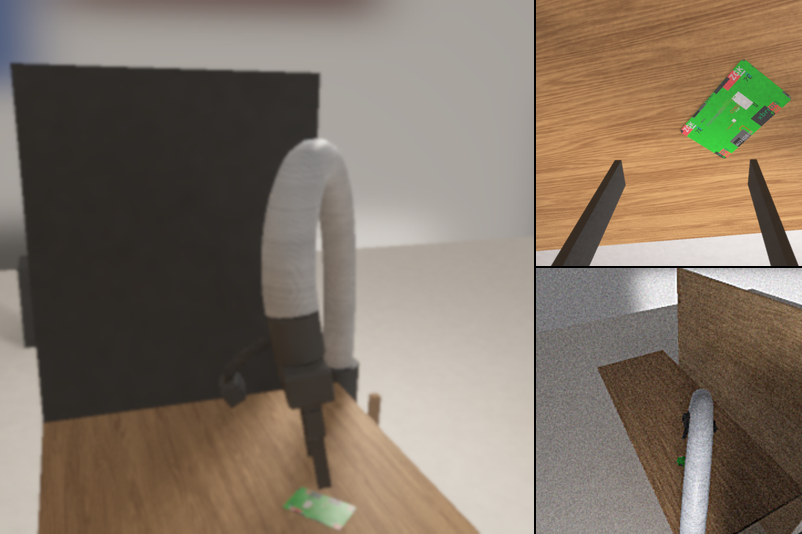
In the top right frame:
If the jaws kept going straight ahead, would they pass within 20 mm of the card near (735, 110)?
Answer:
No
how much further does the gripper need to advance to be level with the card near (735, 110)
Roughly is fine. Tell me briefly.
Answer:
Close to 76 mm.
